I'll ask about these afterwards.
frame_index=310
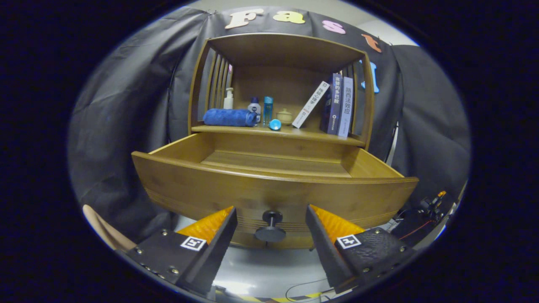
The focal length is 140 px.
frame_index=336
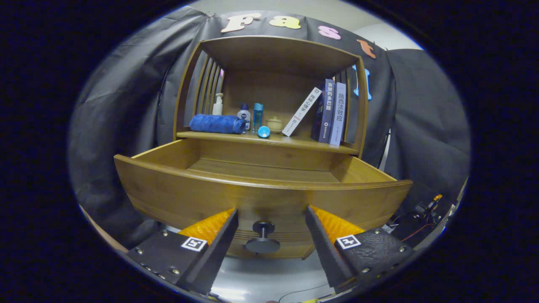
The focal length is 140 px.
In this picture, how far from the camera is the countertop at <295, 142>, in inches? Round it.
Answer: 14
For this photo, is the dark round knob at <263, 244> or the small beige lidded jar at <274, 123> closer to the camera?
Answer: dark round knob
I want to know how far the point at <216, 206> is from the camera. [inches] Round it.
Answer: 6
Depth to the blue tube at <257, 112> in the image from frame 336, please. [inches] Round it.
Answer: 22
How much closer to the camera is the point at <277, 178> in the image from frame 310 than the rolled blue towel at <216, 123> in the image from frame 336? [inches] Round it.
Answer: 9
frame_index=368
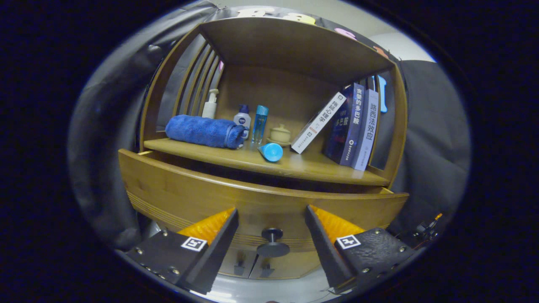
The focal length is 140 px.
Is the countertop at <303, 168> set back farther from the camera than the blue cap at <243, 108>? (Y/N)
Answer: N.
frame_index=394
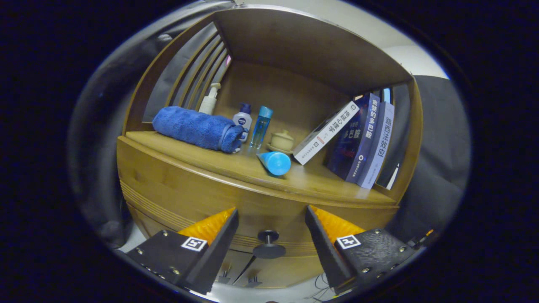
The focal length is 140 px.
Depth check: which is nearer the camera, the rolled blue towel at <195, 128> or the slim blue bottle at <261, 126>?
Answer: rolled blue towel
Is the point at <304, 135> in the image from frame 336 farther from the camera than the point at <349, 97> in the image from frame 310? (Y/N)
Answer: Y.
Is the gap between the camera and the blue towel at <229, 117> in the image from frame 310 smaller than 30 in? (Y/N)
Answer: Y.
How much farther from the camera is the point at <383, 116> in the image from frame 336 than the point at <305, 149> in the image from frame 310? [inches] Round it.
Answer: 9
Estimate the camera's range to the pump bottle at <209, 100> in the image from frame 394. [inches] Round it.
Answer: 14
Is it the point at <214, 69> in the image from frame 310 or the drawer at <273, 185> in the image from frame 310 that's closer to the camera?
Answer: drawer at <273, 185> in the image from frame 310
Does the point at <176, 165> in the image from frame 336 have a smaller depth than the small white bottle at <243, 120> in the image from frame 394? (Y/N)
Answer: Y.
